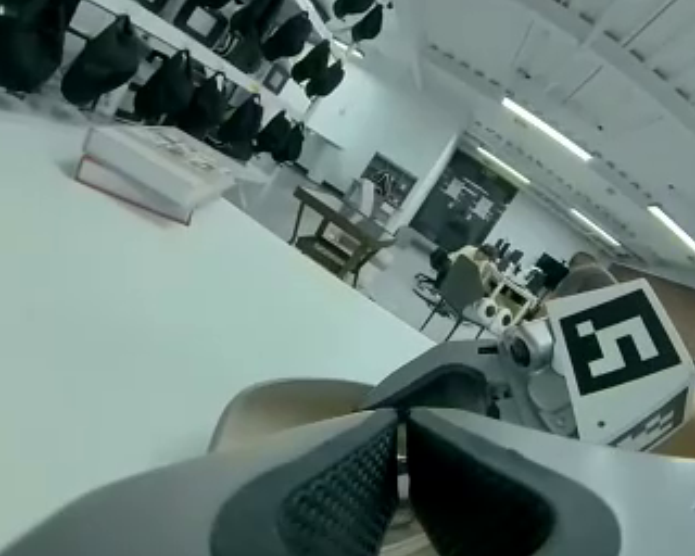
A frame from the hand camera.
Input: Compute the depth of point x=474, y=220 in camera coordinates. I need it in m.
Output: About 4.11 metres.
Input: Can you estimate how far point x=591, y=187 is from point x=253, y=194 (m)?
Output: approx 4.03 metres
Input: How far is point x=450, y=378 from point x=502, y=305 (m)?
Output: My estimate is 4.41 metres.
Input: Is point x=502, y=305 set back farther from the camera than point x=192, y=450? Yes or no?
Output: Yes
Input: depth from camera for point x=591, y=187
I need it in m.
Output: 3.40 metres or so.
